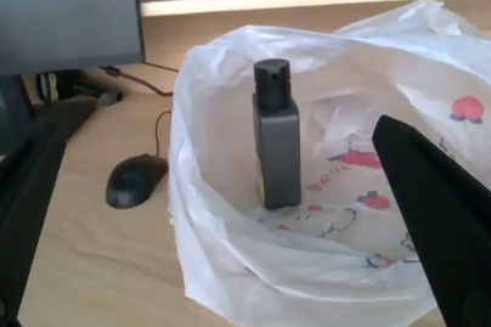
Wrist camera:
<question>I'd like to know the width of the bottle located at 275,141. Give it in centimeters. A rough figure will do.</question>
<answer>4</answer>
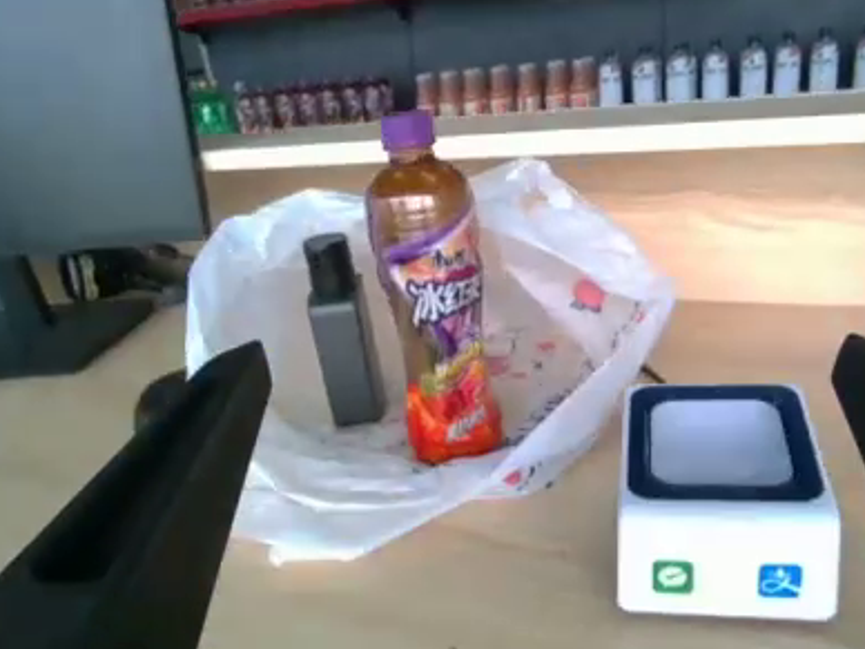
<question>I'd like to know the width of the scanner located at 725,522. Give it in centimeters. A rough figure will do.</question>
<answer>10</answer>
